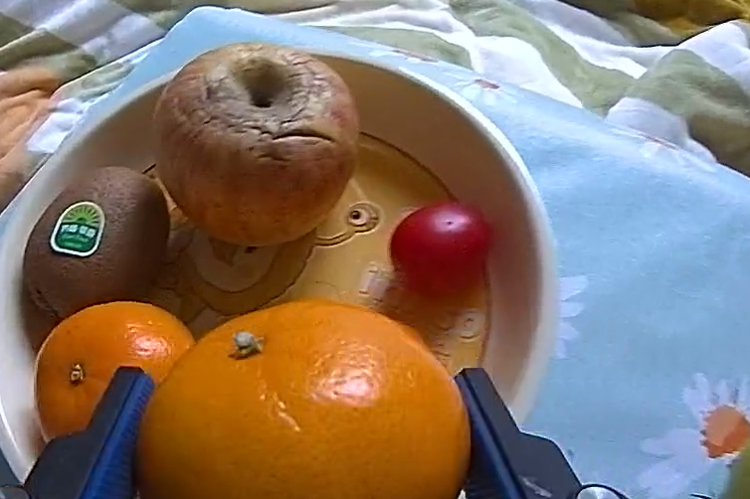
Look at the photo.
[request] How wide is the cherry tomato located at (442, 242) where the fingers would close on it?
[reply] roughly 34 millimetres
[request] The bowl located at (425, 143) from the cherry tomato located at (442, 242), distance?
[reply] roughly 52 millimetres
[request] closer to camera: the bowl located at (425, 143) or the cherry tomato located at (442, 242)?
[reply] the cherry tomato
